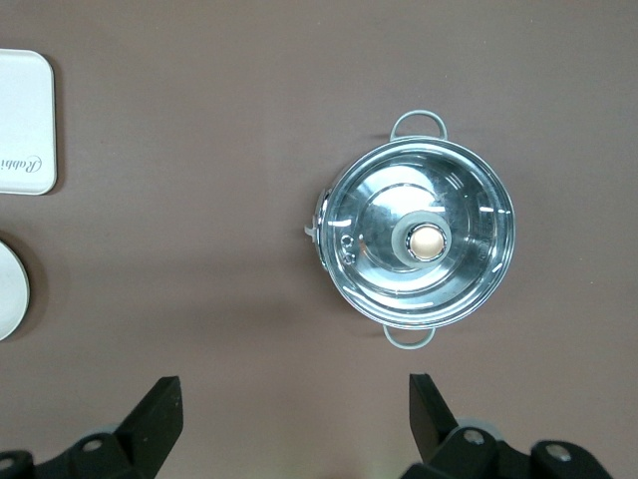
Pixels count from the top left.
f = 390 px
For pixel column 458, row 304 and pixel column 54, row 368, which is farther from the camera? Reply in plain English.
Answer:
In terms of distance to the camera, between pixel column 458, row 304 and pixel column 54, row 368 the larger belongs to pixel column 54, row 368.
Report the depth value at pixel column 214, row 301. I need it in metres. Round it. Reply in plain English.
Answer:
From where the picture was taken, pixel column 214, row 301 is about 0.64 meters away.
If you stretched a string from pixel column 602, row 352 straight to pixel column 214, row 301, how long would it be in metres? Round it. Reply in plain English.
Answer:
The real-world distance between pixel column 602, row 352 and pixel column 214, row 301 is approximately 0.64 meters.
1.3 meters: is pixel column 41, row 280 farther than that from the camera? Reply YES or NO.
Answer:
NO
